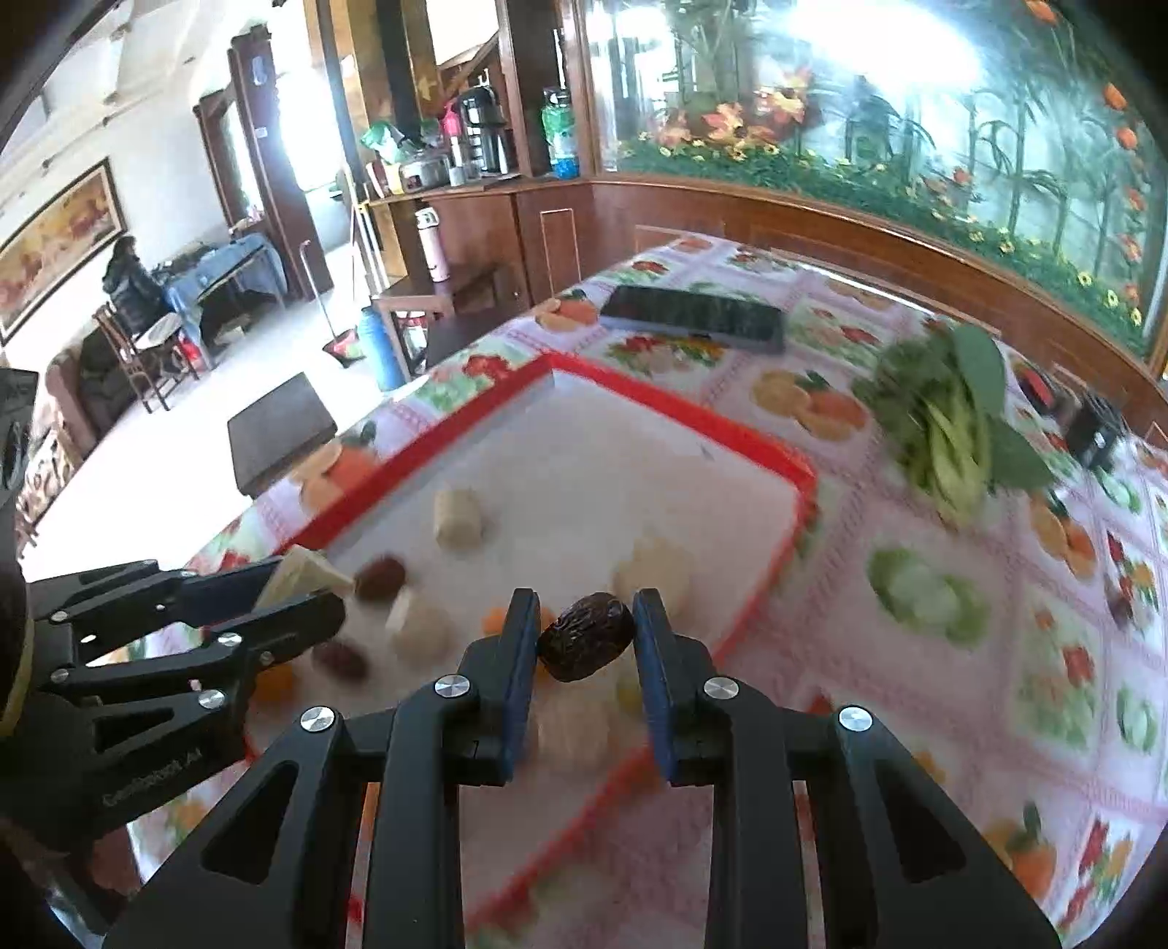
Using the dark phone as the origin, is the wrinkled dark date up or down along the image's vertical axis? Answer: down
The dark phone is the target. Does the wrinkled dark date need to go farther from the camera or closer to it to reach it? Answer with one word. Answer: farther
